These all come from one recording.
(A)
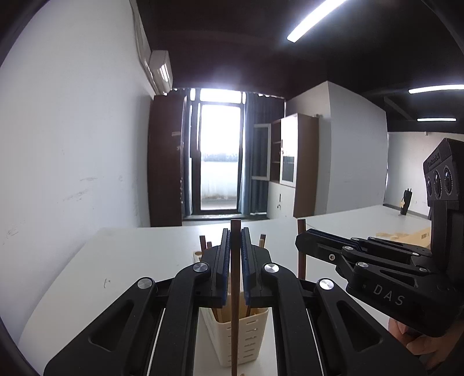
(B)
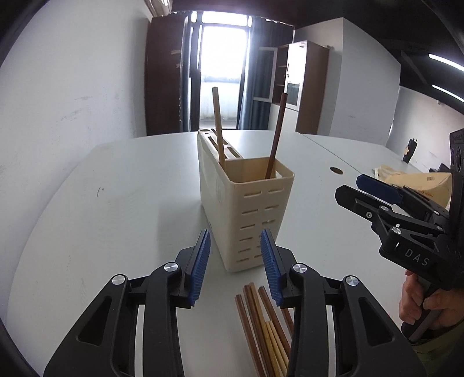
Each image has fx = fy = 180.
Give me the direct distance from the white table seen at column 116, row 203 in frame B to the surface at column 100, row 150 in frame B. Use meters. ~0.46 metres
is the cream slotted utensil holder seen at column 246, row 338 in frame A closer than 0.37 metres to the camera Yes.
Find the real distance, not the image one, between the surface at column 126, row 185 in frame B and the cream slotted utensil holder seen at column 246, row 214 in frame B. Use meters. I get 0.37 metres.
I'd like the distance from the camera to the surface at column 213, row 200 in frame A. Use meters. Looks like 3.17 metres.
